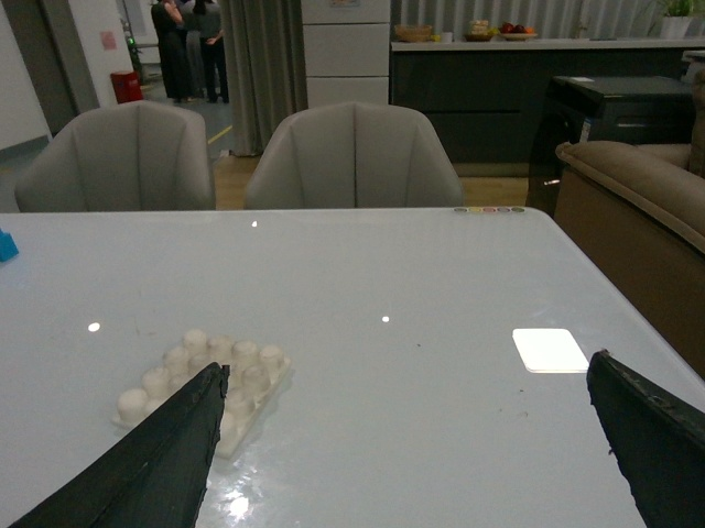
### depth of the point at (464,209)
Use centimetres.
Approx. 87.5 cm.

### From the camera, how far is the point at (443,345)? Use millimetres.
Approx. 518 mm.

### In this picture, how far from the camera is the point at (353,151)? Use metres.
Approx. 1.004 m.

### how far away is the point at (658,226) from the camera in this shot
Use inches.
Approx. 44.6 in.

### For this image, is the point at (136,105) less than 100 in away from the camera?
Yes.

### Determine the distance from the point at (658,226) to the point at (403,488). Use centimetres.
Approx. 111.8 cm.

